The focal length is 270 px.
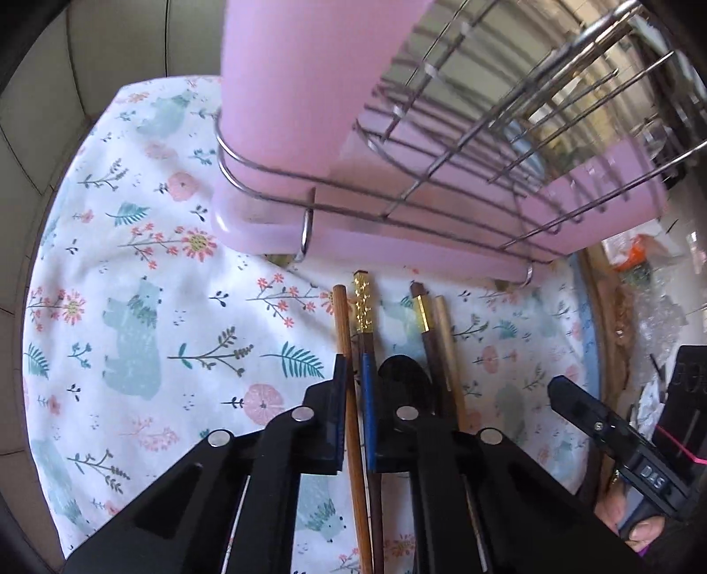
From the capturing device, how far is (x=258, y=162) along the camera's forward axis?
0.095m

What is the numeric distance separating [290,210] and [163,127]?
13.6cm

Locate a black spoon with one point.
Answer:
(404, 380)

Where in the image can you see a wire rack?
(442, 146)

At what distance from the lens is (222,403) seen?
0.116 meters

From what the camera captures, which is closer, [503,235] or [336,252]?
[336,252]

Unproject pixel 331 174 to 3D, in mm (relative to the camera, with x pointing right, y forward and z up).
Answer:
(-12, 132, 61)

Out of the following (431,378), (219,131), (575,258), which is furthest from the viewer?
(575,258)

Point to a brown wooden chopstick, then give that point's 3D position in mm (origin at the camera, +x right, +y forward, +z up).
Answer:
(343, 327), at (-6, 143, -19)

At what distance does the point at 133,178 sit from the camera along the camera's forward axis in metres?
0.120

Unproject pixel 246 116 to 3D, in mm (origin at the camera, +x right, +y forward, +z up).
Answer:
(-37, 75, 61)

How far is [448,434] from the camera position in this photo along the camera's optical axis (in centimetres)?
6.9

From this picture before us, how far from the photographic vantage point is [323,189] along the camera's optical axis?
12.9 centimetres

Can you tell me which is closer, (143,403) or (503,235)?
(143,403)

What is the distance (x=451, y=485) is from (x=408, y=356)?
0.359 ft

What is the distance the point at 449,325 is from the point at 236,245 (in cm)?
13.5

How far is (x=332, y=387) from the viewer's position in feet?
0.317

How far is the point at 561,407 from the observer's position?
12.0 centimetres

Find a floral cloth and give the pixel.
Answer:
(146, 283)

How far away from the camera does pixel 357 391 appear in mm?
135

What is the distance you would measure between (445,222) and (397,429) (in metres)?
0.125
